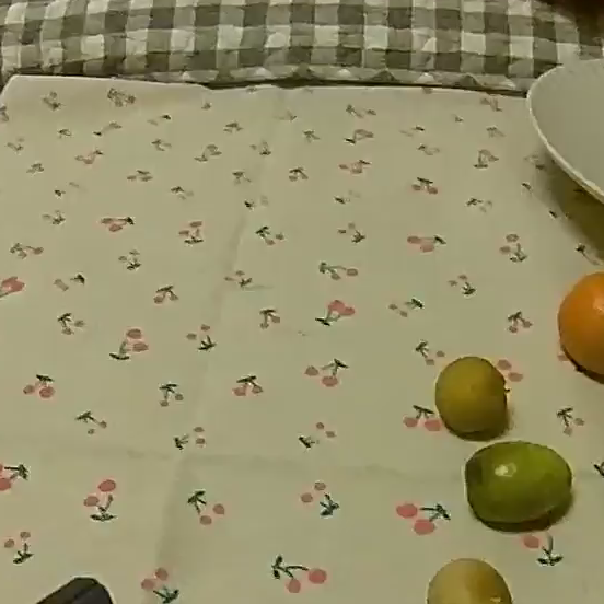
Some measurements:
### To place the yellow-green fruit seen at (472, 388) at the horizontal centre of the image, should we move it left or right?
Left

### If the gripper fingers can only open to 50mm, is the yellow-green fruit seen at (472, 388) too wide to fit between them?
No

